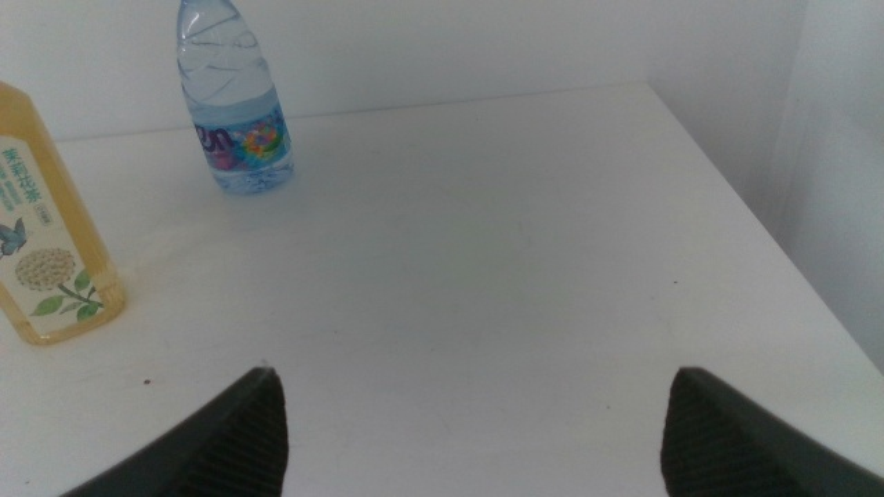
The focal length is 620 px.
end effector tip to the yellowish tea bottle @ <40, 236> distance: 31.3 cm
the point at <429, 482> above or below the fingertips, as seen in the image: below
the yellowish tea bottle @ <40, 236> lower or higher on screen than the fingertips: higher
